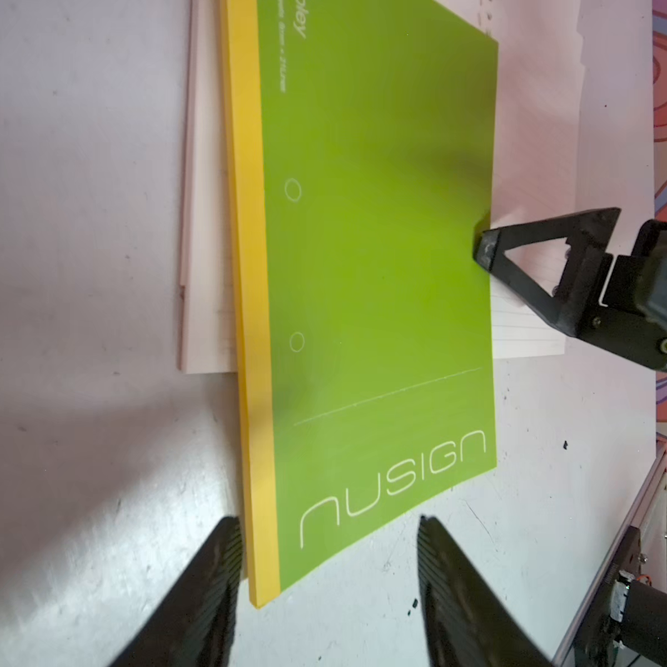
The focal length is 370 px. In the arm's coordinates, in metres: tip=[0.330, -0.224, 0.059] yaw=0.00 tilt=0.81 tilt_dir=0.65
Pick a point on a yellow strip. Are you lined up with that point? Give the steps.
Yellow strip: at (244, 228)
Going straight down, the gripper lands at: (252, 489)
Error right in the picture ≈ -0.005 m
Error up in the picture ≈ 0.080 m
Picture right, in the arm's axes = (cos(yaw), sin(yaw)) = (cos(0.00), sin(0.00)) = (1.000, 0.000)
Picture up, in the arm's axes = (-sin(yaw), cos(yaw)) = (0.000, 1.000)
Move = error right · picture right + error up · picture up = -0.005 · (1.000, 0.000) + 0.080 · (0.000, 1.000) = (-0.005, 0.080) m
Target = tip + move = (0.330, -0.224) + (-0.005, 0.080) = (0.325, -0.144) m
Length of the move = √((-0.005)² + 0.080²) = 0.080 m
Lined up (within 0.02 m)? 0.080 ≥ 0.02, so no
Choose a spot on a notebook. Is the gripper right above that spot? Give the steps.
Notebook: at (359, 86)
Going straight down, the gripper lands at: (252, 489)
Error right in the picture ≈ 0.042 m
Error up in the picture ≈ 0.137 m
Picture right, in the arm's axes = (cos(yaw), sin(yaw)) = (cos(0.00), sin(0.00)) = (1.000, 0.000)
Picture up, in the arm's axes = (-sin(yaw), cos(yaw)) = (0.000, 1.000)
Move = error right · picture right + error up · picture up = 0.042 · (1.000, 0.000) + 0.137 · (0.000, 1.000) = (0.042, 0.137) m
Target = tip + move = (0.330, -0.224) + (0.042, 0.137) = (0.372, -0.087) m
Length of the move = √(0.042² + 0.137²) = 0.143 m
Lined up (within 0.02 m)? 0.143 ≥ 0.02, so no
